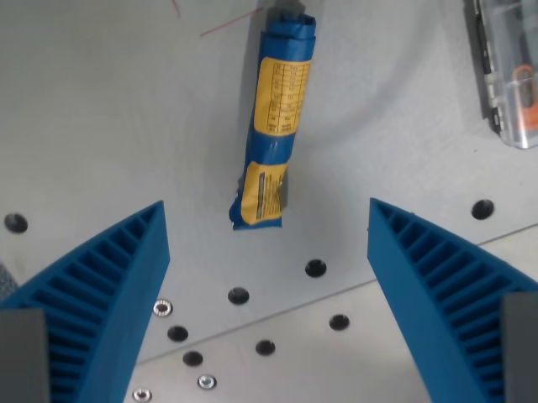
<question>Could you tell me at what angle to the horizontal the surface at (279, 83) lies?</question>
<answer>about 18 deg</answer>
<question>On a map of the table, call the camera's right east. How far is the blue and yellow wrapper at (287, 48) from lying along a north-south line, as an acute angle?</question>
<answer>about 12 deg</answer>
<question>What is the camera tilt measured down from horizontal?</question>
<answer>about 65 deg</answer>
